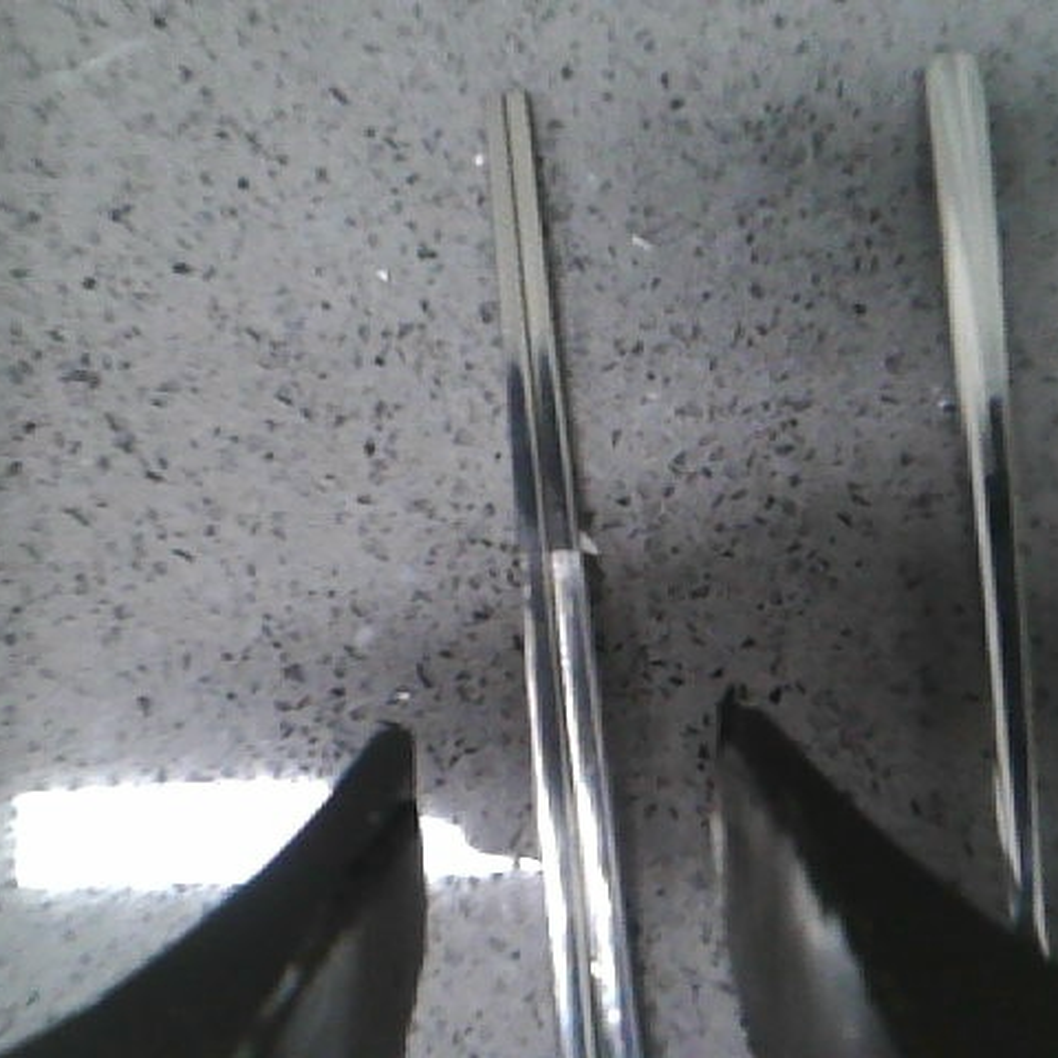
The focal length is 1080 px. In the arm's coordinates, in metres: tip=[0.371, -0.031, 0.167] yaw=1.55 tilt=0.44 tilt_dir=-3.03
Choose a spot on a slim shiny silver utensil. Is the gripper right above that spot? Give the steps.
Slim shiny silver utensil: pixel (596, 1015)
Spot straight below the gripper: (595, 732)
Error right in the picture ≈ -0.001 m
Error up in the picture ≈ -0.043 m
Picture right, in the arm's axes = (cos(yaw), sin(yaw)) = (cos(1.55), sin(1.55)) = (0.021, 1.000)
Picture up, in the arm's axes = (-sin(yaw), cos(yaw)) = (-1.000, 0.021)
Move = error right × picture right + error up × picture up = -0.001 × (0.021, 1.000) + (-0.043) × (-1.000, 0.021) = (0.043, -0.002) m
New position = tip + move = (0.371, -0.031) + (0.043, -0.002) = (0.414, -0.033) m
Length of the move = √(0.043² + (-0.002)²) = 0.043 m
Lined up (within 0.02 m)? 0.043 ≥ 0.02, so no
